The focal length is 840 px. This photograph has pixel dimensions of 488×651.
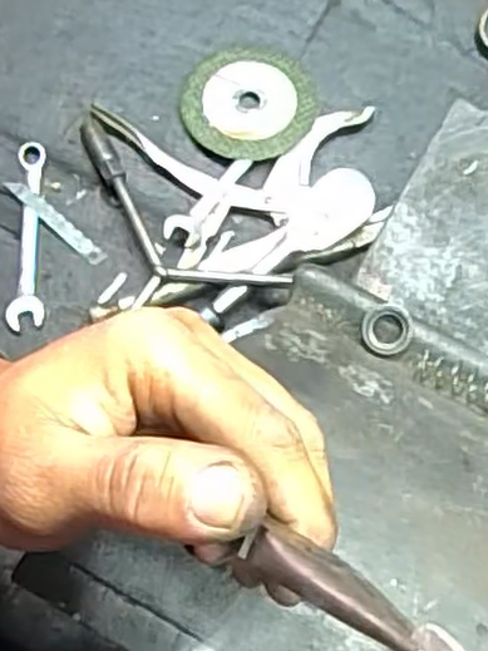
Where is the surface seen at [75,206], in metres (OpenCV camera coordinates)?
(-0.125, -0.087, 0.627)

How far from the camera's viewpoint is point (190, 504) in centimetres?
19.8

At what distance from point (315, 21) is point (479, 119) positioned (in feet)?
0.797

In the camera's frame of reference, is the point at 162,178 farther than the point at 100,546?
Yes

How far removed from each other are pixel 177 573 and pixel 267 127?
1.360 ft

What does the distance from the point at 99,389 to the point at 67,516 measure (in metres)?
0.036

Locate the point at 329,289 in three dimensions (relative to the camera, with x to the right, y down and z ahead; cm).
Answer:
(4.1, -1.7, 40.7)

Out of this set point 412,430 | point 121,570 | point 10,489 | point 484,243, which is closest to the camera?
point 10,489

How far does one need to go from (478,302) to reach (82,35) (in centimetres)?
39.1

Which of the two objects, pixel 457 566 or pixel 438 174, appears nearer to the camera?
pixel 457 566

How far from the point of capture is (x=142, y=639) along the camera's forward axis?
0.923ft

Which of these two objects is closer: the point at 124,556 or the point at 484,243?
the point at 124,556

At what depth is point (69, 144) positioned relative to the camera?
0.636 meters

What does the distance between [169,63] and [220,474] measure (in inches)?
20.37

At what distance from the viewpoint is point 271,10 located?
67.1cm

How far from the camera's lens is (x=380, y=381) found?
1.234 ft

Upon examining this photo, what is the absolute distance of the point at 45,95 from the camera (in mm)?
644

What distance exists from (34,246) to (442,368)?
345 mm

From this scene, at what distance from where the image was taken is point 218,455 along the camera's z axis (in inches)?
7.88

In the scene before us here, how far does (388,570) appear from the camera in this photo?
11.88 inches

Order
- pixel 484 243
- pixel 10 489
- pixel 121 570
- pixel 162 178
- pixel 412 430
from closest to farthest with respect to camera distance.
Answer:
pixel 10 489 → pixel 121 570 → pixel 412 430 → pixel 484 243 → pixel 162 178

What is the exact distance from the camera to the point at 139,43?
0.658 meters

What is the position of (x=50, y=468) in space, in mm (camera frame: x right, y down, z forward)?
(-50, 37, 214)
